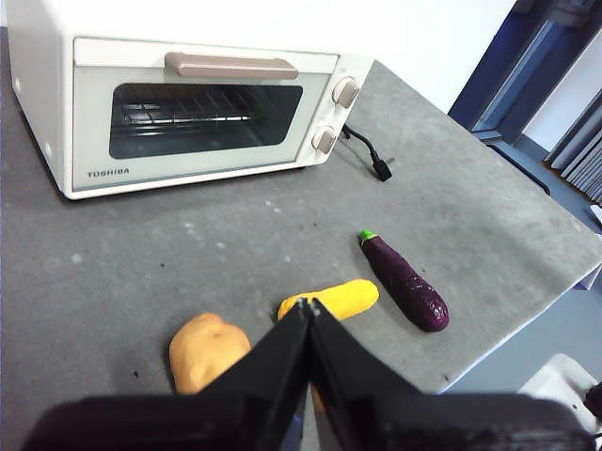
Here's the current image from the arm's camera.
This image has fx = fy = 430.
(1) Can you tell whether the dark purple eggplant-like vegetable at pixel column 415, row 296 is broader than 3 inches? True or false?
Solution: false
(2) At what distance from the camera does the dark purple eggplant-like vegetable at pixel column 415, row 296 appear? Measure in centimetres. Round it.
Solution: 51 centimetres
